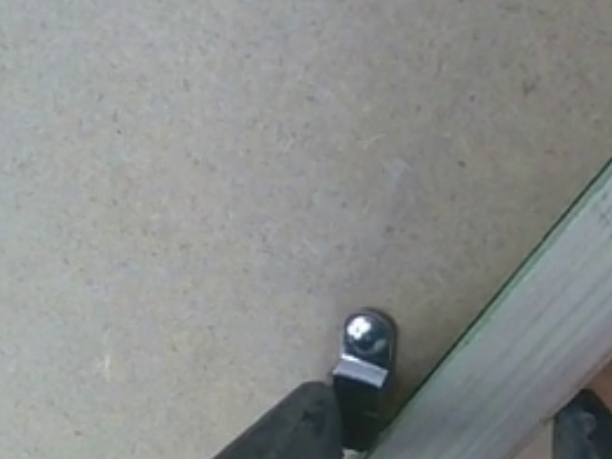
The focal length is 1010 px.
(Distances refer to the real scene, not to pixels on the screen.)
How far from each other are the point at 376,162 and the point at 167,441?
6.8 centimetres

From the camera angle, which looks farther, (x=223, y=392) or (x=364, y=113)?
(x=223, y=392)

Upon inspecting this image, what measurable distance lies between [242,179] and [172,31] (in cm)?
2.3

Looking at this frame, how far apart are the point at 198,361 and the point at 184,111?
0.042m

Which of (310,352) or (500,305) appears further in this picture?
(310,352)

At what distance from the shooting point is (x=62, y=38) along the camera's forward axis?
155 millimetres

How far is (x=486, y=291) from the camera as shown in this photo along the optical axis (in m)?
0.138

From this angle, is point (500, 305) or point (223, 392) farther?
point (223, 392)

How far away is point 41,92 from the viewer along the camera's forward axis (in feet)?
0.526

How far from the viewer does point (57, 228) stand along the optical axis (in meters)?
0.169

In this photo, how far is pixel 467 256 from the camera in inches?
5.42

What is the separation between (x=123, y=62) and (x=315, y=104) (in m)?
0.030

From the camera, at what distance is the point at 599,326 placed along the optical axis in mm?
123

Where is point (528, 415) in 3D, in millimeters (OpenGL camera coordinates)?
(30, -25, -131)

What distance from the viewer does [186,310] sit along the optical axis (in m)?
0.165

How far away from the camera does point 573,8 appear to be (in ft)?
0.395

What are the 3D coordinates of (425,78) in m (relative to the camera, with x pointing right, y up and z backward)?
(0.016, 0.020, -0.132)

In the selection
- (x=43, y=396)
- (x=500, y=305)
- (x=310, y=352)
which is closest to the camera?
(x=500, y=305)

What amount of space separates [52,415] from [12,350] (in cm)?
1.4

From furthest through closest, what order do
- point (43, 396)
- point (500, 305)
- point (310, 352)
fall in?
1. point (43, 396)
2. point (310, 352)
3. point (500, 305)

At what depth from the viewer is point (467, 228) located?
0.137 metres

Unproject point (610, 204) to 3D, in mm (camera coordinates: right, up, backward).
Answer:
(37, 3, -117)

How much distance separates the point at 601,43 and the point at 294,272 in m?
0.058
